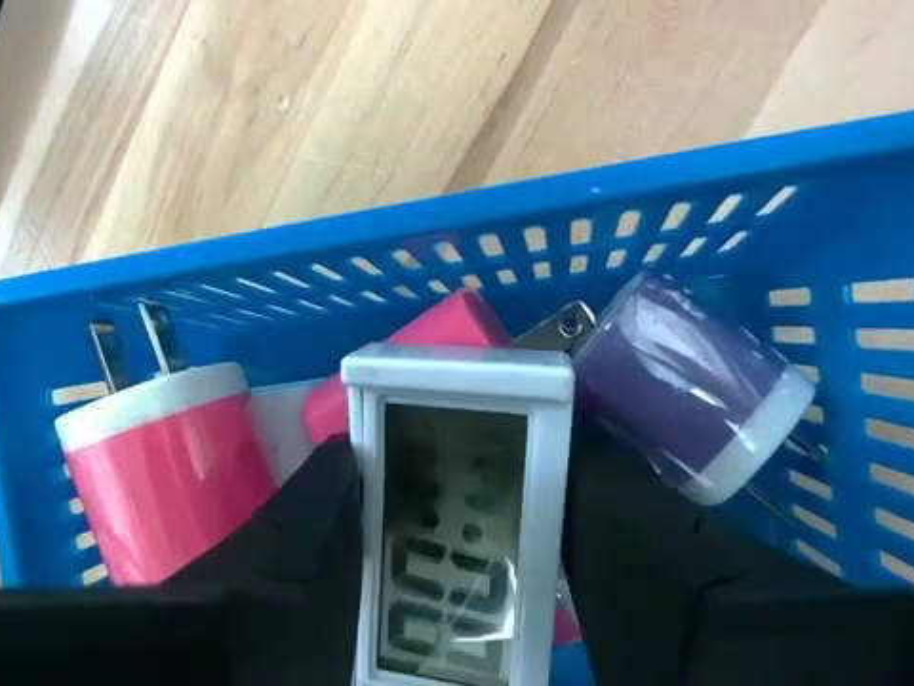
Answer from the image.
(1) In a pixel editor, which arrow, right or left, would you hold to drag a marker placed on the small white digital clock near x=459, y=513 over to the purple-and-white cylinder near x=686, y=382?
Solution: right
(2) Once the picture is rotated 180 degrees, which would have the larger top-origin y pixel value, the purple-and-white cylinder near x=686, y=382 or the small white digital clock near x=459, y=513?
Solution: the purple-and-white cylinder
(3) If you slide a card upward over the picture from the bottom, which of the purple-and-white cylinder near x=686, y=382 or the small white digital clock near x=459, y=513 disappears sooner?
Solution: the small white digital clock
(4) If I tell someone standing where the camera is to look left of the small white digital clock near x=459, y=513 to find the pink plug adapter near x=160, y=458, is that correct advice?
Solution: yes
(5) Is the claim 'the pink plug adapter near x=160, y=458 is not on the left side of the photo' correct?
Solution: no
(6) Does moving the purple-and-white cylinder near x=686, y=382 to the image centre require decreasing its x-coordinate?
Solution: yes
